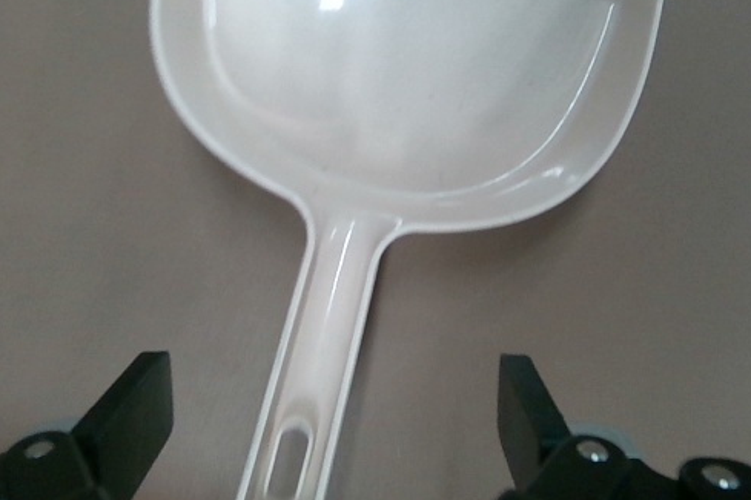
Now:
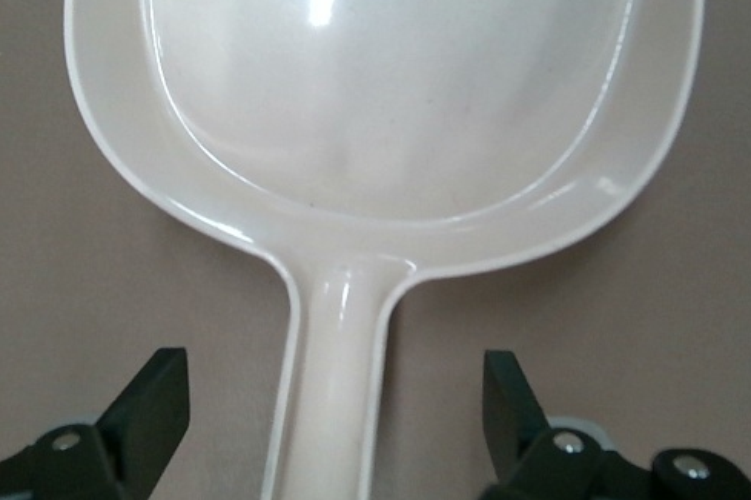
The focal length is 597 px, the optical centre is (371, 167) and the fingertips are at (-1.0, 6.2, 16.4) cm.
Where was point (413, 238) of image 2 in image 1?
[405, 205]
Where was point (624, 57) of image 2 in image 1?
[591, 81]
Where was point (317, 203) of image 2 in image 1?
[329, 168]
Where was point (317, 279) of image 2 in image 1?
[327, 226]
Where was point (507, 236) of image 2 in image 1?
[478, 209]
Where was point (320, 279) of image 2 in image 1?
[329, 226]
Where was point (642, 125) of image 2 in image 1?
[596, 135]
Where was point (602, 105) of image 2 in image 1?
[568, 118]
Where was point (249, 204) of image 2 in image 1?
[276, 162]
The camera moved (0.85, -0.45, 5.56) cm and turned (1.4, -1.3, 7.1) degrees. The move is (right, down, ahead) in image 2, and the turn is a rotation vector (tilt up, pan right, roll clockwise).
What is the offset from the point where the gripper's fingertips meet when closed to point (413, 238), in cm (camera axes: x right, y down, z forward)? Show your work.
Same point in image 1: (405, 205)
Lens distortion: small
Without the rotation = (405, 205) rotated by (-1.4, 1.3, -7.1) degrees = (424, 214)
Parallax in y = 214 - 238 = -24 px
Pixels from centre = 214 - 167 = 47 px
Depth = (focal length * move down - pixels from centre * move ahead) / parallax = (597 * (-0.45) - 47 * 5.56) / (-24) = (-268.65 - 261.32) / (-24) = -529.97 / (-24) = 22.1 cm
Right of the camera = (x - centre x) * depth / focal length = (413 - 371) * 22.1 / 597 = 1.6 cm
Down from the camera = (y - centre y) * depth / focal length = (238 - 167) * 22.1 / 597 = 2.6 cm
From the fingertips = (right, down, depth) - fingertips = (1.6, 2.6, 22.1) - (-1.0, 6.2, 16.4) = (2.6, -3.6, 5.7) cm
Between the fingers? no
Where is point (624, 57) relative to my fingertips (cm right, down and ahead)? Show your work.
Same point in image 1: (591, 81)
Lens distortion: small
Without the rotation = (591, 81) rotated by (-1.4, 1.3, -7.1) degrees = (594, 68)
Parallax in x = 594 - 624 = -30 px
Pixels from centre = 594 - 371 = 223 px
Depth = (focal length * move right - pixels from centre * move ahead) / parallax = (597 * 0.85 - 223 * 5.56) / (-30) = (507.45 - 1239.88) / (-30) = -732.43 / (-30) = 24.4 cm
Right of the camera = (x - centre x) * depth / focal length = (624 - 371) * 24.4 / 597 = 10.3 cm
Down from the camera = (y - centre y) * depth / focal length = (57 - 167) * 24.4 / 597 = -4.5 cm
From the fingertips = (right, down, depth) - fingertips = (10.3, -4.5, 24.4) - (-1.0, 6.2, 16.4) = (11.3, -10.7, 8.0) cm
Between the fingers? no
